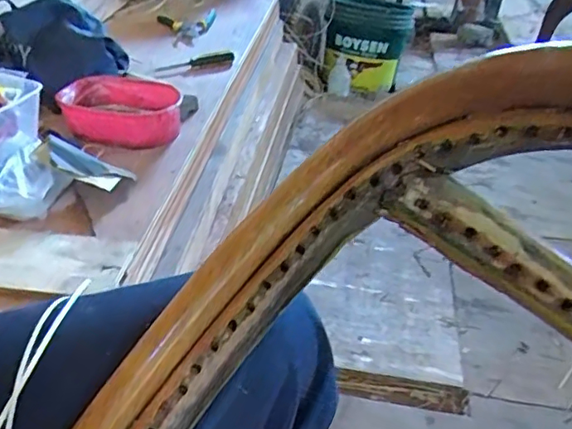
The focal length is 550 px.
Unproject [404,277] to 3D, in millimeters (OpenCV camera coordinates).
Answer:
(231, 123, 1067)

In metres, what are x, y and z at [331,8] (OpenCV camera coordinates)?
(0.147, -0.669, 1.785)

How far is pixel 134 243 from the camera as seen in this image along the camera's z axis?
2.023 feet

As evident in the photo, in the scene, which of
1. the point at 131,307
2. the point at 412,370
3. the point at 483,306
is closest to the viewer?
the point at 131,307

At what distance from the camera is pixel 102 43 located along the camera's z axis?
90.1cm

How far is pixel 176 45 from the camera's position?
3.852 ft

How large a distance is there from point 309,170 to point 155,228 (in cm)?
42.0

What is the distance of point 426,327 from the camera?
956mm

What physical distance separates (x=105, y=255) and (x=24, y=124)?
0.242m

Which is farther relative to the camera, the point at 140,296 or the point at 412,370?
the point at 412,370

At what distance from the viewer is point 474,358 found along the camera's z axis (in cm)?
92.1

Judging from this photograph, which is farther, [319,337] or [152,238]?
[152,238]

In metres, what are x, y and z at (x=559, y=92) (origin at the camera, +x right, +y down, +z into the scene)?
(0.125, -0.056, 0.251)

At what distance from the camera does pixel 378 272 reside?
1074 mm

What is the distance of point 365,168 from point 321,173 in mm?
24

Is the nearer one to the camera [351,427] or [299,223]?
[299,223]

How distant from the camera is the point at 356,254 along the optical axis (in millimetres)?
1122

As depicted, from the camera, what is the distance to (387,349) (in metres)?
0.910

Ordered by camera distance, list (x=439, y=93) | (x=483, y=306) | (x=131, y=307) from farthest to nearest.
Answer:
(x=483, y=306) → (x=131, y=307) → (x=439, y=93)

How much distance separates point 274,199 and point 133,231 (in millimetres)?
376

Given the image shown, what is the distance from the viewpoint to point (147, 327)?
12.19 inches

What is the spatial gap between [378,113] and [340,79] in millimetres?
1682

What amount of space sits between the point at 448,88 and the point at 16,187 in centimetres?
54.4
